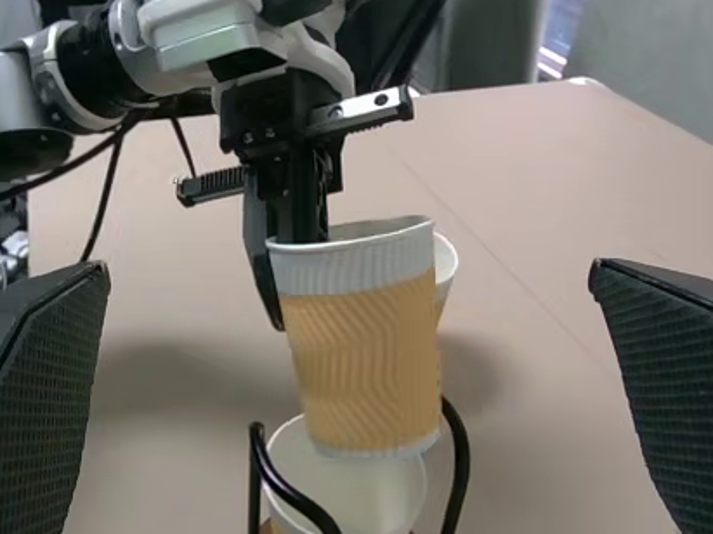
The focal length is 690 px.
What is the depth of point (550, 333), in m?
0.50
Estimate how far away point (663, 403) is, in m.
0.09
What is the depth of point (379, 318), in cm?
25.5
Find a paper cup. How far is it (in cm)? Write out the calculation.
Pixel: (354, 290)
Endpoints: (292, 347), (435, 334)
Apparent size = √((435 - 292)² + (347 - 334)²) = 144 px
Actual size ≈ 5.7 cm
Depth = focal length × actual size / apparent size = 690 × 5.7 / 144 = 27.3 cm
